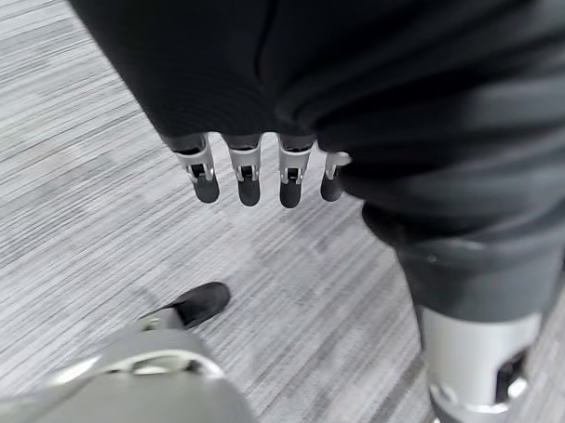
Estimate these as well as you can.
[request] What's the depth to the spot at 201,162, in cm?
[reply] 17.0
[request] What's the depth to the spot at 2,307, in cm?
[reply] 48.2
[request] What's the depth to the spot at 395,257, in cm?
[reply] 74.9
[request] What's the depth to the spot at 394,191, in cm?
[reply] 6.5
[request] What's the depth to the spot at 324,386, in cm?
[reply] 62.5
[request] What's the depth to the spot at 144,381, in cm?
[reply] 15.6
